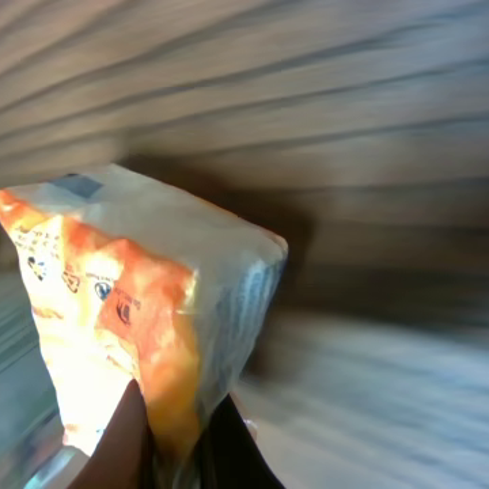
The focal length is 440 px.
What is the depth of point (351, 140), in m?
0.074
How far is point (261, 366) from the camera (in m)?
0.114
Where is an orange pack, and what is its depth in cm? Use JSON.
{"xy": [150, 269], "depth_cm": 6.8}
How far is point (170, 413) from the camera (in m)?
0.071
